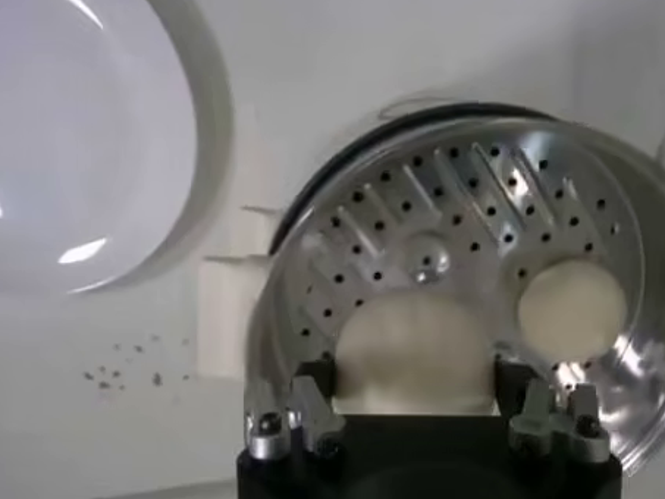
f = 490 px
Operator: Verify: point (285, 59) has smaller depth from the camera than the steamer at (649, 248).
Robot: No.
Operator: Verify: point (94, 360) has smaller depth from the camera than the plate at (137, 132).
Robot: No.
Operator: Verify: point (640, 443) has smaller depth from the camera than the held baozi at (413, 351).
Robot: No.
